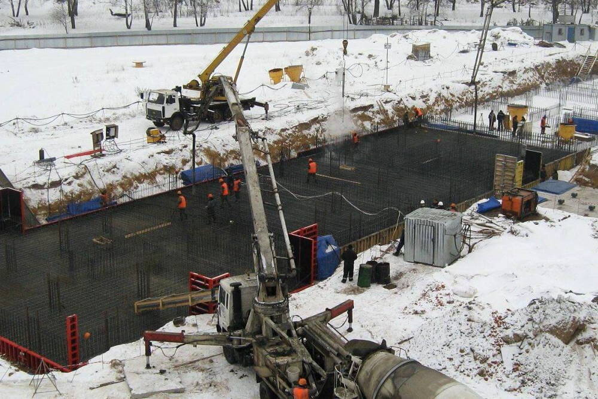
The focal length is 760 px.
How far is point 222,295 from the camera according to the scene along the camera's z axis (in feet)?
57.7

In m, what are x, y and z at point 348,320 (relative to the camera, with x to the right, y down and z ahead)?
(1.26, 3.09, 19.30)

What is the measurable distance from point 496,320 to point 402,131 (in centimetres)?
2379

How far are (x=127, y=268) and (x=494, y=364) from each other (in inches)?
474

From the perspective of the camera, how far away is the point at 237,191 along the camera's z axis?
2922cm

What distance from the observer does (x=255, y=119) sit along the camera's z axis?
4019 cm

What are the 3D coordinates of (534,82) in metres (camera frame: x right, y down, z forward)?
(16.05, -7.96, 51.75)

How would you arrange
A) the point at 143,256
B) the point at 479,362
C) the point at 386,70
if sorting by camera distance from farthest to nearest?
1. the point at 386,70
2. the point at 143,256
3. the point at 479,362

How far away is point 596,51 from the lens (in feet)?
187

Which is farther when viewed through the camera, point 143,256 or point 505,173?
point 505,173

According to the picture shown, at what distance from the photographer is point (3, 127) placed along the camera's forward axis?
1409 inches

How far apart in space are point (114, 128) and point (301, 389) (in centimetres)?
2198

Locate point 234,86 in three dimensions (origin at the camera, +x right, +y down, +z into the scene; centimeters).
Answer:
(-176, -307, 2061)

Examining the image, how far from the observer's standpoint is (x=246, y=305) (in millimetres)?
17250

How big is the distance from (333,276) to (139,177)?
12.4 meters

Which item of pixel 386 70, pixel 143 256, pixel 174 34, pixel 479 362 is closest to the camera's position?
pixel 479 362

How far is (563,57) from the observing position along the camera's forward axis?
55750mm

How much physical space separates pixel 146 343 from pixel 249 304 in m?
2.45

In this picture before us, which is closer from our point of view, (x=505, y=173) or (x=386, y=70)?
(x=505, y=173)

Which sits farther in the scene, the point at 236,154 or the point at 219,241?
the point at 236,154

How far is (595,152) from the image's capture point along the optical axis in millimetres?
36062

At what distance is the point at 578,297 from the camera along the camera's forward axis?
17.6 meters

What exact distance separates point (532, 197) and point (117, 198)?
15.9 metres
